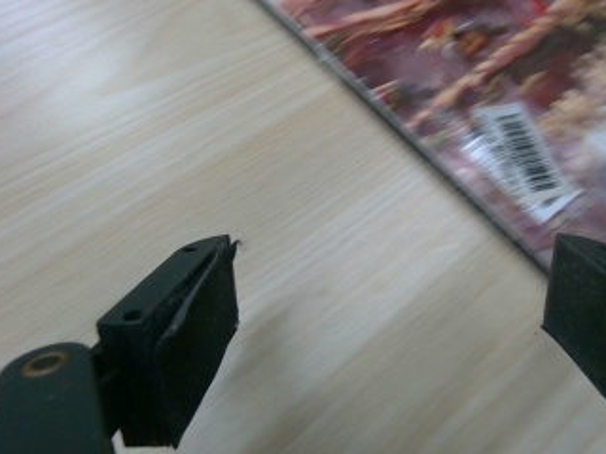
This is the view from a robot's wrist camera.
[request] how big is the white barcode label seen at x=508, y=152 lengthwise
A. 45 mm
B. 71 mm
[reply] A
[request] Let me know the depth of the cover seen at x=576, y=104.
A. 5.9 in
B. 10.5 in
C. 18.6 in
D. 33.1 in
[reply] A
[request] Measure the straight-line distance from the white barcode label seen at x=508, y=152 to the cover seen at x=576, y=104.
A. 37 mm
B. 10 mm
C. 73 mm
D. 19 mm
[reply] A
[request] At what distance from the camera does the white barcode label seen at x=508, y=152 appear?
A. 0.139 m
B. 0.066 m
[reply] A
